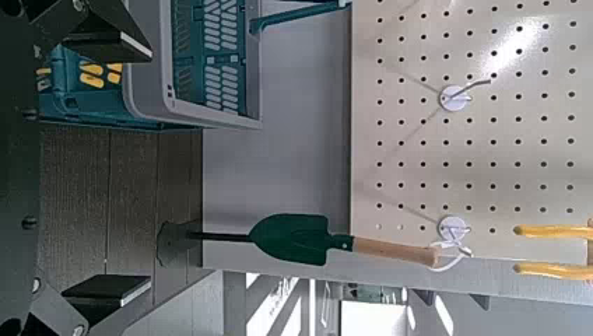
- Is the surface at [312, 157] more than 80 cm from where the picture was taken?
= No.
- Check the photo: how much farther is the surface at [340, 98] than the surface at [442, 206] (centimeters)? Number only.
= 6.6
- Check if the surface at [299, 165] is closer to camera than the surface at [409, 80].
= No.
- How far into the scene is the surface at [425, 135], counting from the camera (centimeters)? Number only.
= 41.1
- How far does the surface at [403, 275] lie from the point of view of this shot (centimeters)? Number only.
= 45.2
